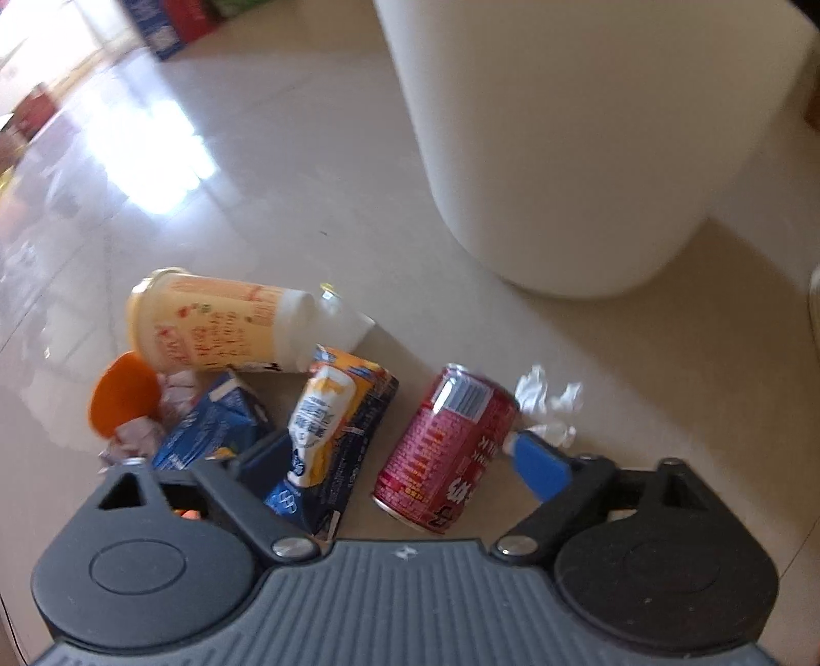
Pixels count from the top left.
Q: will need to grip the shiny red metal drink can at <425, 484>, how wide is it
Reply in plain English.
A: I'd estimate 4.8 centimeters.
Q: What's the depth to the shiny red metal drink can at <425, 484>? Reply in plain English.
A: 18.3 centimeters from the camera.
Q: Need the shiny red metal drink can at <425, 484>'s length. Reply in plain English.
A: I make the shiny red metal drink can at <425, 484> about 8.6 centimeters.
